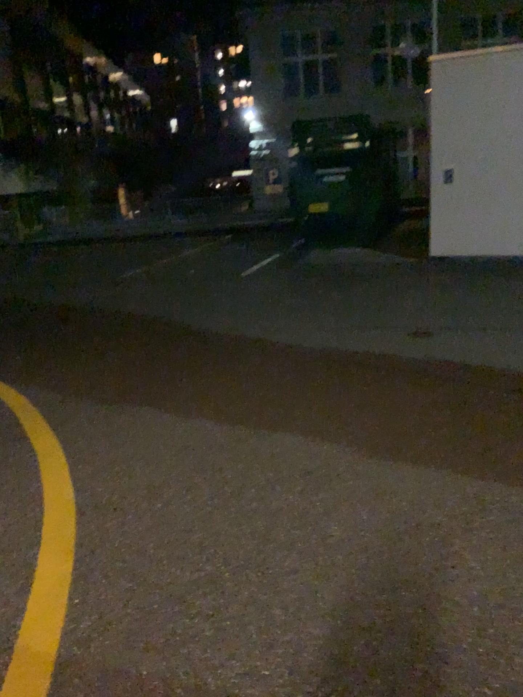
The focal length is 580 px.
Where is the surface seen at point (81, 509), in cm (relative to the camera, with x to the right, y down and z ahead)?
(-91, 86, 297)

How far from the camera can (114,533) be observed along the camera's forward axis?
2721 millimetres

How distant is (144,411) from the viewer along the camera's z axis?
431 centimetres

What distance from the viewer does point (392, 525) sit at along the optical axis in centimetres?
263

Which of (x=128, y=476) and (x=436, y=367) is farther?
(x=436, y=367)

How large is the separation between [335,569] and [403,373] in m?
2.69

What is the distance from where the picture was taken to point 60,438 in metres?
3.95

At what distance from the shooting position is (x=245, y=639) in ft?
6.58

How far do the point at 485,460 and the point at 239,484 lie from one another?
1.36 m

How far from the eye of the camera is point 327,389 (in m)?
4.54

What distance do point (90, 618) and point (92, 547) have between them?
48 cm

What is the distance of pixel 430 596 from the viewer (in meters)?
2.15

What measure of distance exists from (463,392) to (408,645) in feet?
8.61

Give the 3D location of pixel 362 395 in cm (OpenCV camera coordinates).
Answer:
(77, 41, 437)

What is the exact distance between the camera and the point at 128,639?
2043 mm

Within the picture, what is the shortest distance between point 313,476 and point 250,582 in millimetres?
941

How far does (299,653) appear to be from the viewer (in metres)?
1.93

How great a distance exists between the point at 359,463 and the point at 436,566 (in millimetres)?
992

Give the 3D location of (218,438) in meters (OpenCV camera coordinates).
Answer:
(-0.27, 0.63, 3.73)
